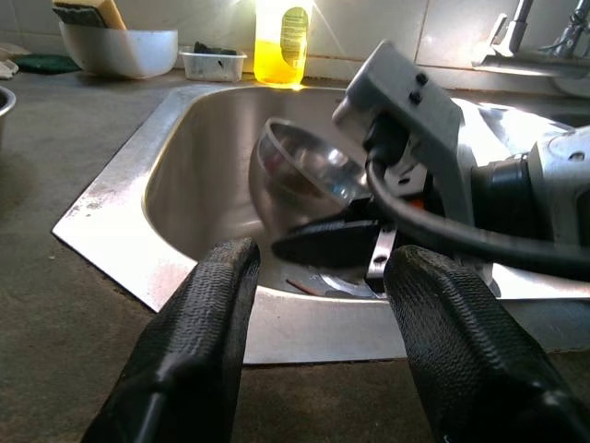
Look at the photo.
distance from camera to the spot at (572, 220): 5.3 in
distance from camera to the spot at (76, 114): 12.1 in
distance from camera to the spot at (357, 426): 3.5 in
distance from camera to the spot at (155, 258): 5.5 in
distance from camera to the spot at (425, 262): 3.4 in
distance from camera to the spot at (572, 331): 4.9 in
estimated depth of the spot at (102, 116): 12.1 in
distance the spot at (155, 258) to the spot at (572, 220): 6.0 in
